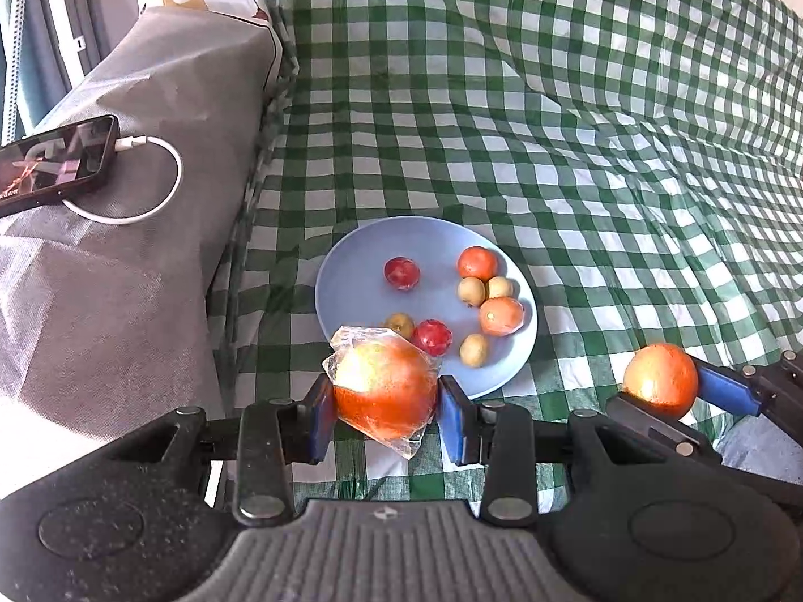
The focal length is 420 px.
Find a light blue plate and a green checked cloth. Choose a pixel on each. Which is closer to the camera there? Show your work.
Light blue plate: pixel (355, 294), depth: about 37.1 cm
Green checked cloth: pixel (569, 84), depth: about 63.2 cm
Compare the depths: 37.1 < 63.2
Answer: light blue plate
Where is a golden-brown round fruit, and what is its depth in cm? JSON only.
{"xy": [660, 375], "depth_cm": 14.6}
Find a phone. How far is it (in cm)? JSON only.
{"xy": [59, 163], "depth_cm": 20.8}
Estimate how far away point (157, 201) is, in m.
0.246
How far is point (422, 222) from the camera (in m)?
0.420
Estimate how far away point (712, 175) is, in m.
0.618
